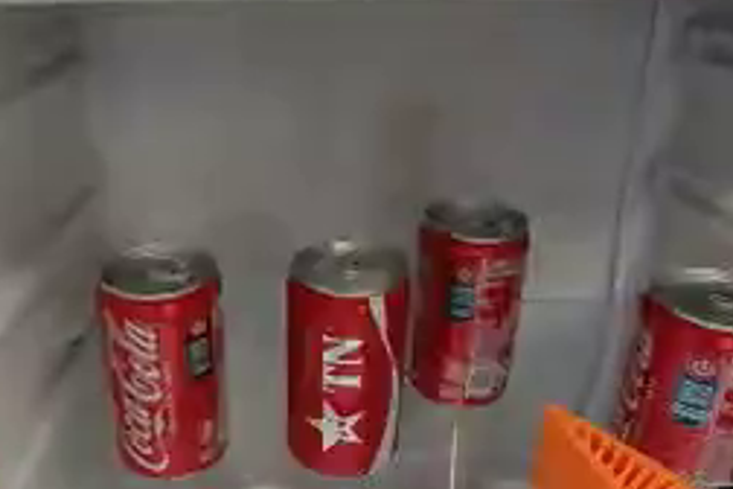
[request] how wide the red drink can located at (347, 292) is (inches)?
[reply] 2.1 inches
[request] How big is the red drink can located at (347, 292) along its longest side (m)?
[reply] 0.112 meters
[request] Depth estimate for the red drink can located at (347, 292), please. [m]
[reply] 0.299 meters
